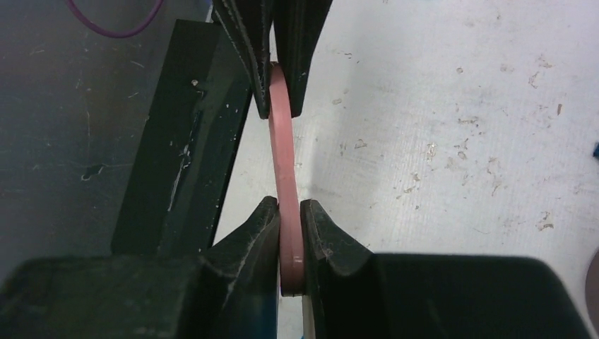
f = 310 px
Q1. The spot at pixel (139, 64) is less than 0.2 meters from camera, true? (Y/N)
A1. N

Q2. The spot at pixel (439, 134) is less than 0.2 meters from camera, true? (Y/N)
A2. N

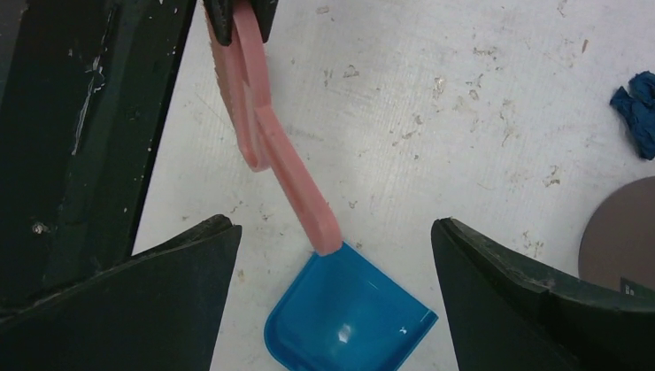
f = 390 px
Q3. The spot at pixel (42, 228) is less than 0.74 meters from camera, true? (Y/N)
A3. Y

Q4. The spot at pixel (647, 104) is less than 0.73 meters from camera, true? (Y/N)
A4. Y

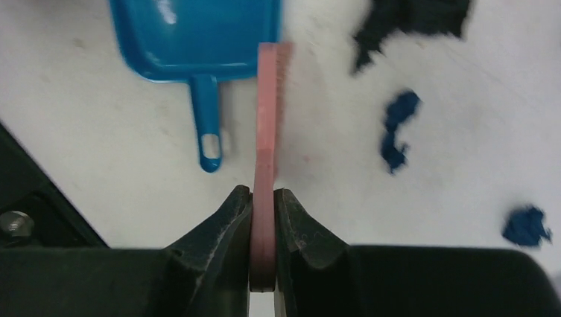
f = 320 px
Q5. The spot at pixel (73, 72) is less than 0.5 meters from camera, true? (Y/N)
A5. Y

Q6. The spot at pixel (461, 28) is less than 0.4 meters from camera, true? (Y/N)
A6. Y

